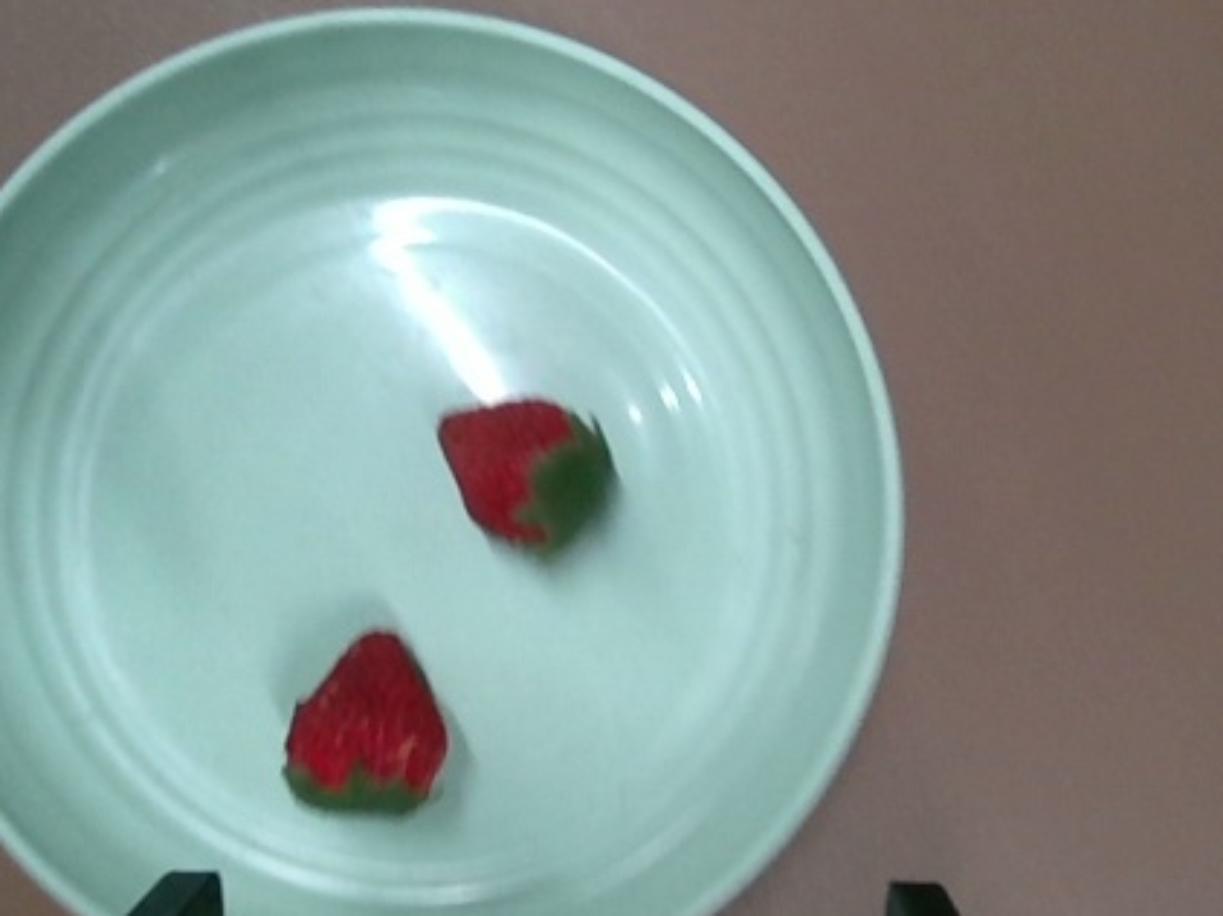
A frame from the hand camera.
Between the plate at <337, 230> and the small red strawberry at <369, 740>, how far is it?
roughly 106 mm
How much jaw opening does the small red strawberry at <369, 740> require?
Around 29 mm across.
